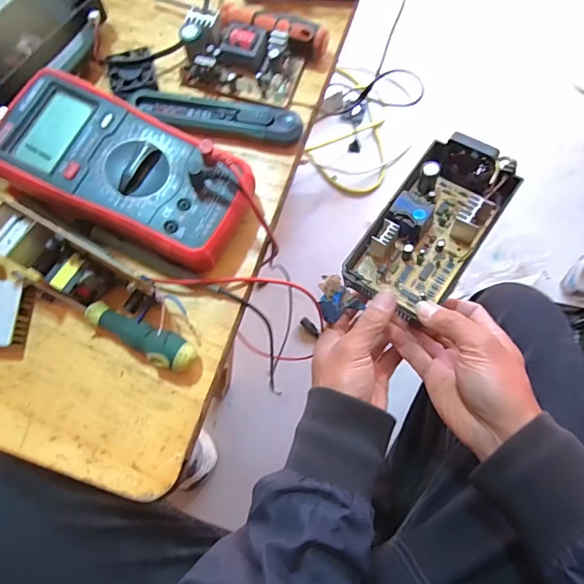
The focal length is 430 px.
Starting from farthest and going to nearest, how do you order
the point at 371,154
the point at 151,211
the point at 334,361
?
the point at 371,154 > the point at 334,361 > the point at 151,211

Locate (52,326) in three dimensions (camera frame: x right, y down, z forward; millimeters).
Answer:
(-181, 26, 323)

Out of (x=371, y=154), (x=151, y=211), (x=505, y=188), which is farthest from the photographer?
(x=371, y=154)

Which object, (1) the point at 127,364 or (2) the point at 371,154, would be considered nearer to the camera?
(1) the point at 127,364

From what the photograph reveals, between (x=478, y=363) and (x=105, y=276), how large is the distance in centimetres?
28.4

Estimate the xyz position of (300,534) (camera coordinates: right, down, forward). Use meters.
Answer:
(0.006, 0.168, 0.298)

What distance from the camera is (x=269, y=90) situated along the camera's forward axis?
363mm

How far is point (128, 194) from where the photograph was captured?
0.30 m

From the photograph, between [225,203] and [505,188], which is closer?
[225,203]

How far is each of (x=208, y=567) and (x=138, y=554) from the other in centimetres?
5.3

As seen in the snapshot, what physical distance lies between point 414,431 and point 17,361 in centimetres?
46.9

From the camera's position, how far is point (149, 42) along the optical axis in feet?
1.28

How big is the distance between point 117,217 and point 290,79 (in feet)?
0.62

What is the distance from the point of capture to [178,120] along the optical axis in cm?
35.6

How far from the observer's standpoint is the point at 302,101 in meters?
0.37

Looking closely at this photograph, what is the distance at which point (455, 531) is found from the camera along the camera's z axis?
39.0 cm

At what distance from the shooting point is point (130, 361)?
0.31 m

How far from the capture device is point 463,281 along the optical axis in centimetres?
87.5

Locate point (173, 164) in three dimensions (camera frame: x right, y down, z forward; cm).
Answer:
(-8.6, -9.2, 31.0)

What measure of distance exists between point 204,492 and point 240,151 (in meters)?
0.65

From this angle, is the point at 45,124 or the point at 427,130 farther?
the point at 427,130

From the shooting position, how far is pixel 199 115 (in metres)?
0.36

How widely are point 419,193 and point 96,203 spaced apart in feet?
1.02
